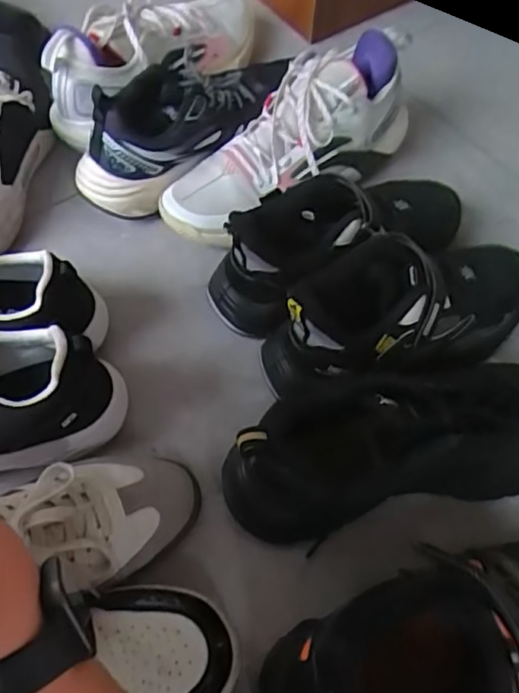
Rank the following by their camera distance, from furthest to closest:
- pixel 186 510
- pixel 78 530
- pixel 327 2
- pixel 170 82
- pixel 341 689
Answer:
pixel 327 2 → pixel 170 82 → pixel 186 510 → pixel 78 530 → pixel 341 689

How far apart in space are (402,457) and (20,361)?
0.322 m

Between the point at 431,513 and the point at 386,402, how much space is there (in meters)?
0.123

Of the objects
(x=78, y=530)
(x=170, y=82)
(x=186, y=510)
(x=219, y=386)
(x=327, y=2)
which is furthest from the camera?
(x=327, y=2)

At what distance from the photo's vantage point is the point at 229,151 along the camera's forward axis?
2.001 ft

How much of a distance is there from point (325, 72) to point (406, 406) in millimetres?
354

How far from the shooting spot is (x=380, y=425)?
0.419 meters

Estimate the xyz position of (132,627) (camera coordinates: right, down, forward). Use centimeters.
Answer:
(-8.4, 18.6, 39.7)

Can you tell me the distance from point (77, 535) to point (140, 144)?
1.179ft

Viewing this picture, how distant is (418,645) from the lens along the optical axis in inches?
13.39

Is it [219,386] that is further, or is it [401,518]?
[219,386]

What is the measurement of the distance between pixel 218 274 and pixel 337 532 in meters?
0.255

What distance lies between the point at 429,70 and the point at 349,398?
465mm

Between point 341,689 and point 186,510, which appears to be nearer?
point 341,689

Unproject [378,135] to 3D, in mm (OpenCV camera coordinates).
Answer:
(126, -222, 634)

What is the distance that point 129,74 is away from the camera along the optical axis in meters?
0.646

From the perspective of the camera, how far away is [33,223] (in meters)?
0.629

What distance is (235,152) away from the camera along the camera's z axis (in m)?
0.604

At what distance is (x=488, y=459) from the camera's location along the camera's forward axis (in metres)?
0.450

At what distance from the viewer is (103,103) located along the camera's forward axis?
553 millimetres

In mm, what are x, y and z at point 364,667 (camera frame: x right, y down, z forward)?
(60, 184, 343)

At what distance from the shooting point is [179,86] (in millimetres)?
624

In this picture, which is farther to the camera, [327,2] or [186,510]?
[327,2]
